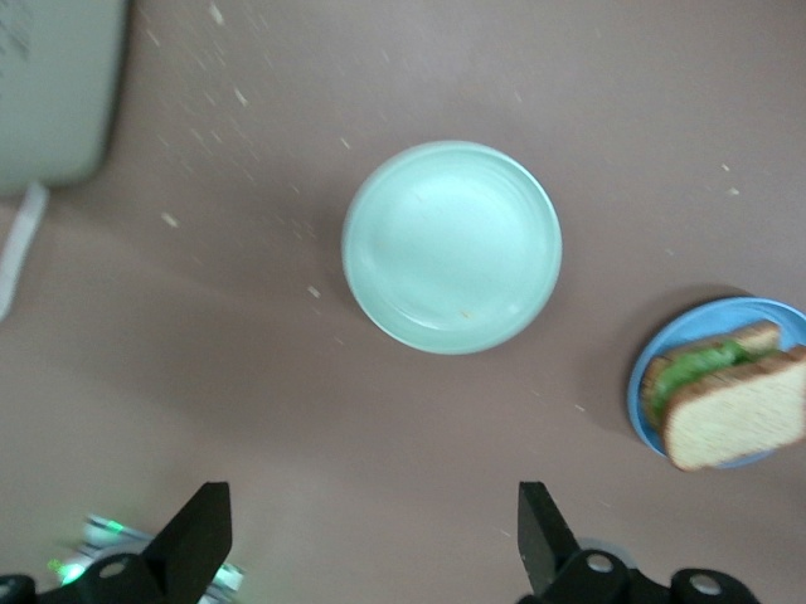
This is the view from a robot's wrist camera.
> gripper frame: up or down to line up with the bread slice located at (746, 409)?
The gripper should go down.
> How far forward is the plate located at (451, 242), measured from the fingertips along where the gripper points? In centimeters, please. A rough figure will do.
Roughly 31 centimeters ahead of the tips.
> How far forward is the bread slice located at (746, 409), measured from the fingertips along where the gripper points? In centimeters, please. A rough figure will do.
Roughly 29 centimeters ahead of the tips.
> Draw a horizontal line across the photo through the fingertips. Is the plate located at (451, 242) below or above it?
The plate located at (451, 242) appears above the fingertips in the photo.
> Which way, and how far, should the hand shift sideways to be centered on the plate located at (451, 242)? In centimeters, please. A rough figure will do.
5 centimeters to the right, approximately.
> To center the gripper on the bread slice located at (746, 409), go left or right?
Going by the photo, right.
